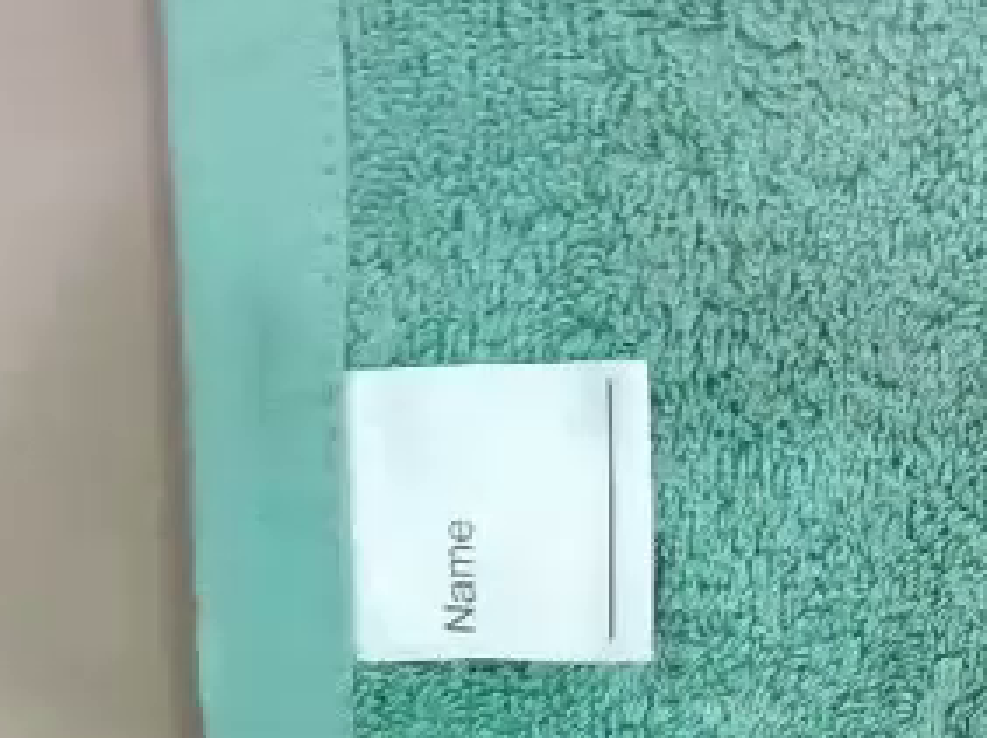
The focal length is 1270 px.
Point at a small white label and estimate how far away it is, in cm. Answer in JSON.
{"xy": [505, 501], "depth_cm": 13.4}
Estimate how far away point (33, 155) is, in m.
0.125
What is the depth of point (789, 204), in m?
0.125
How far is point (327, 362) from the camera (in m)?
0.130
